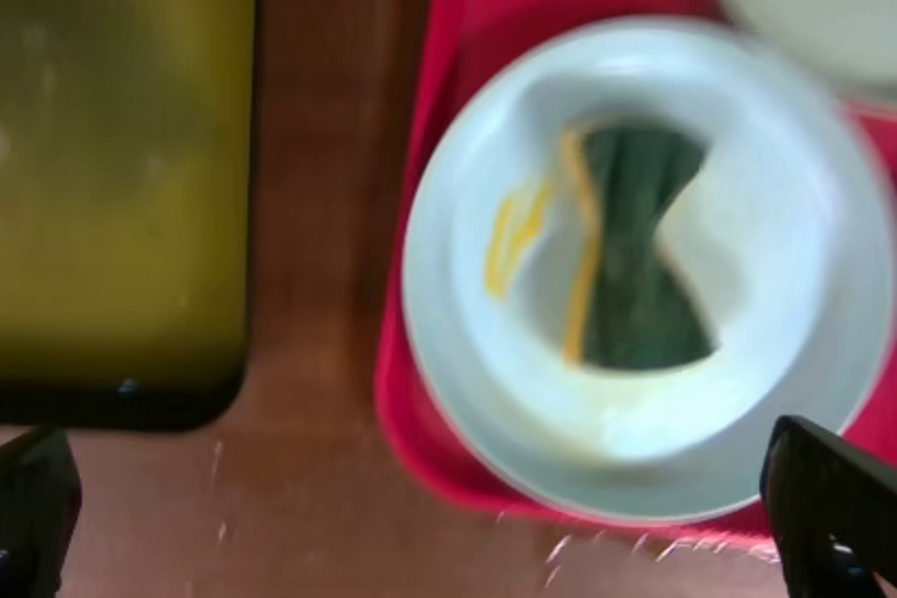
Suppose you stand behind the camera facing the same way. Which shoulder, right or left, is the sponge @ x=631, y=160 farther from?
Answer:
left
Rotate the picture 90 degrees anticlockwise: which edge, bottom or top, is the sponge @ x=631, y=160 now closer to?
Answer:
top
